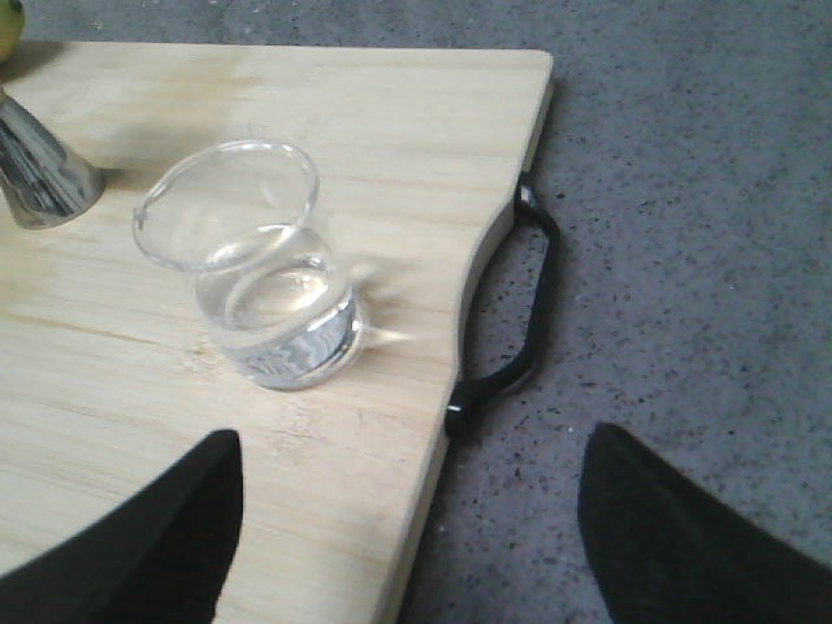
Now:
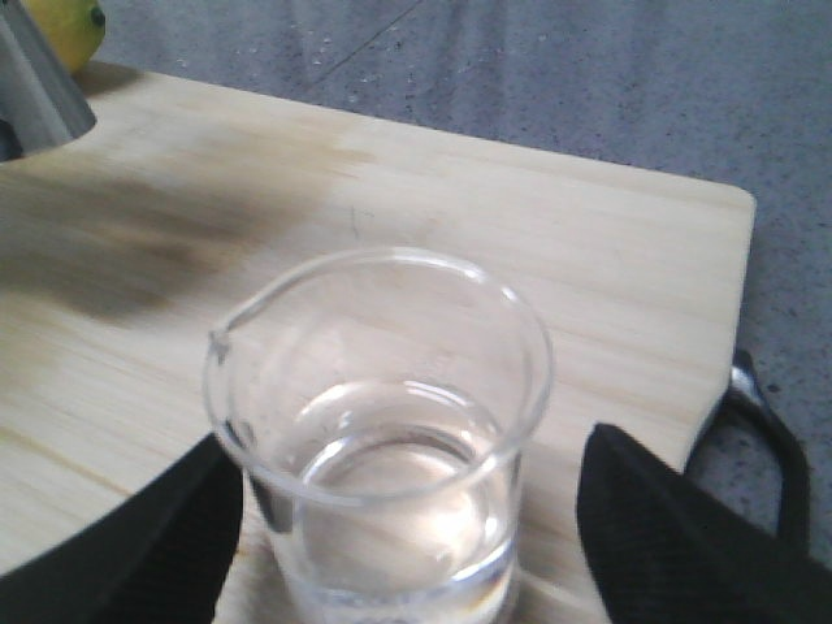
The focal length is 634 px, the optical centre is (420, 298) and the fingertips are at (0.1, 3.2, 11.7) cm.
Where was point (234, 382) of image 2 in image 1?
[155, 238]
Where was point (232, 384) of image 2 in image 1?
[153, 239]
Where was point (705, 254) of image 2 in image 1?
[508, 108]
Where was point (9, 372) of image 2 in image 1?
[23, 284]
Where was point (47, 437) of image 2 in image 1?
[65, 317]
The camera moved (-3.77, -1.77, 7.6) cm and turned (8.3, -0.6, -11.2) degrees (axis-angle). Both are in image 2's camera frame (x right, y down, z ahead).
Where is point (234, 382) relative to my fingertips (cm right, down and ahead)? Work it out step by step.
In image 1: (155, 238)
Lens distortion: small
With the camera's turn undone = (155, 238) rotated by (-8.3, 0.6, 11.2) degrees = (173, 280)
Disparity in y = 280 - 382 = -102 px
Pixels from centre = 280 - 298 = -18 px
Depth = (focal length * move down - pixels from centre * move ahead) / disparity = (634 * (-1.77) - (-18) * 7.6) / (-102) = (-1122.18 - (-136.8)) / (-102) = -985.38 / (-102) = 9.7 cm
Right of the camera = (x - centre x) * depth / focal length = (234 - 420) * 9.7 / 634 = -2.8 cm
Down from the camera = (y - centre y) * depth / focal length = (382 - 298) * 9.7 / 634 = 1.3 cm
From the fingertips = (right, down, depth) - fingertips = (-2.8, 1.3, 9.7) - (0.1, 3.2, 11.7) = (-2.9, -1.9, -2.0) cm
Between the fingers? no
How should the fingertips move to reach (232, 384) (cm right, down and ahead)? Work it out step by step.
In image 1: (153, 239)
Lens distortion: small
With the camera's turn undone = (153, 239) rotated by (-8.3, 0.6, 11.2) degrees = (170, 281)
Disparity in y = 281 - 384 = -103 px
Pixels from centre = 281 - 298 = -17 px
Depth = (focal length * move down - pixels from centre * move ahead) / disparity = (634 * (-1.77) - (-17) * 7.6) / (-103) = (-1122.18 - (-129.2)) / (-103) = -992.98 / (-103) = 9.6 cm
Right of the camera = (x - centre x) * depth / focal length = (232 - 420) * 9.6 / 634 = -2.8 cm
Down from the camera = (y - centre y) * depth / focal length = (384 - 298) * 9.6 / 634 = 1.3 cm
From the fingertips = (right, down, depth) - fingertips = (-2.8, 1.3, 9.6) - (0.1, 3.2, 11.7) = (-2.9, -1.9, -2.1) cm
Between the fingers? no
